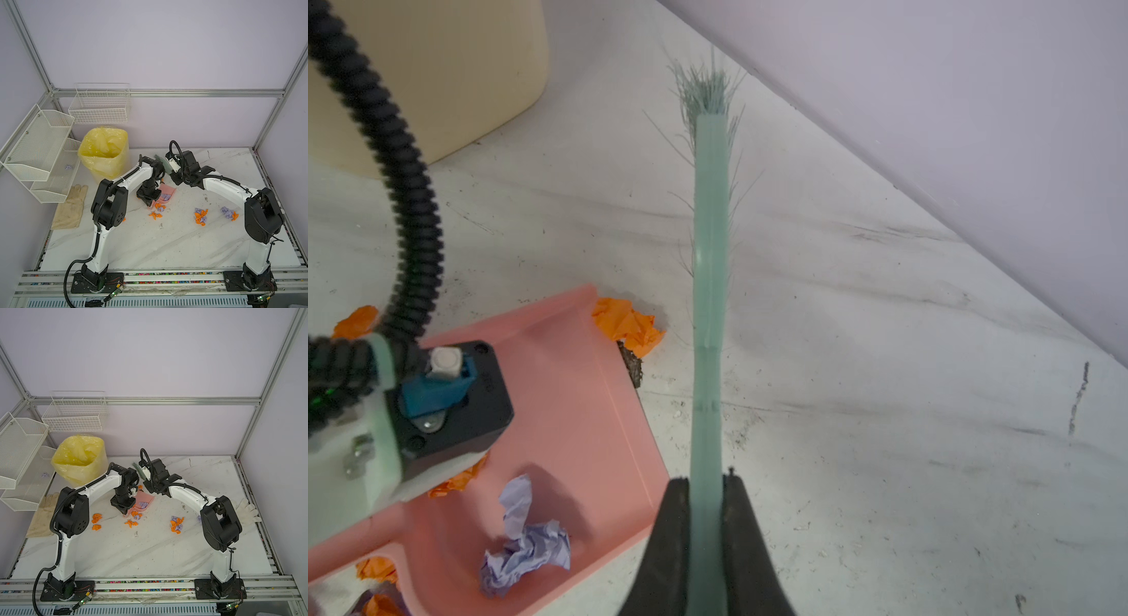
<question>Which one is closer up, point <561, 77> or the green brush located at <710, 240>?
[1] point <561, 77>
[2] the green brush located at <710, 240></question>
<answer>[2] the green brush located at <710, 240></answer>
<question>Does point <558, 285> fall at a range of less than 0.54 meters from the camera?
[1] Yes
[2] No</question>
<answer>[1] Yes</answer>
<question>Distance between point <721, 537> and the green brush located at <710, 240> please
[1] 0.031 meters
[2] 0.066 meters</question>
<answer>[2] 0.066 meters</answer>
